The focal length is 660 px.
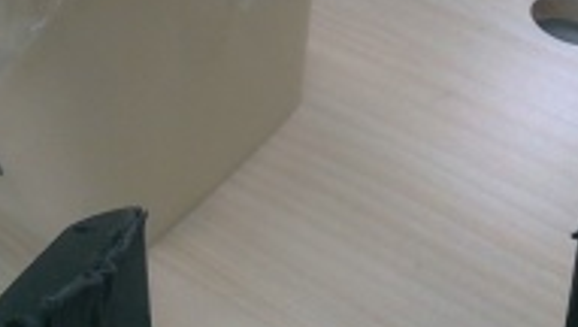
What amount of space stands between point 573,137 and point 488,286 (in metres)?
0.096

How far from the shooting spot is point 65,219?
0.740 feet

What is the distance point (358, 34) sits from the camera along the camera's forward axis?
0.347 m

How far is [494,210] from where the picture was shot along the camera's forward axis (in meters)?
0.270

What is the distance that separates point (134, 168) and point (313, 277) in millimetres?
78

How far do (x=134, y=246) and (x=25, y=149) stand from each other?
127mm

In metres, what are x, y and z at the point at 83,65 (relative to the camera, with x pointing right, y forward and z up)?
(-0.056, 0.180, 0.026)

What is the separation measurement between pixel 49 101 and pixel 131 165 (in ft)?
0.144

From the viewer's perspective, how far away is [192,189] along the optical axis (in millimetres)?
257

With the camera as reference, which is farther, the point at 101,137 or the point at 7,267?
the point at 7,267

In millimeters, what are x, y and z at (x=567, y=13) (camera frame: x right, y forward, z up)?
(162, 385, 87)

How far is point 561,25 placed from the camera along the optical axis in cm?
38.0

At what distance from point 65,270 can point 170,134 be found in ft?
0.502

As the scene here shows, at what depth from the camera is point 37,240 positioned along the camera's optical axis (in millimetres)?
256

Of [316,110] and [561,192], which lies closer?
[561,192]

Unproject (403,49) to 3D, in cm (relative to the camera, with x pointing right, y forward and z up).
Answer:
(5.9, 33.9, 5.8)

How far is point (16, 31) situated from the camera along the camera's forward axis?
15.9 centimetres

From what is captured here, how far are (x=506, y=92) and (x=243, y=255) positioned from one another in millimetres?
156

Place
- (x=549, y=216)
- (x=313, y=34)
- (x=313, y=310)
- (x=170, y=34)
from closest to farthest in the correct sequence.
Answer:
(x=170, y=34) < (x=313, y=310) < (x=549, y=216) < (x=313, y=34)

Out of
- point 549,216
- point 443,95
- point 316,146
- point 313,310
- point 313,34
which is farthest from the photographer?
point 313,34

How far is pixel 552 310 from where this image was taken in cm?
23.9

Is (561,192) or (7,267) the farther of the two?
(561,192)

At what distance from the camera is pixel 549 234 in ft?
0.860
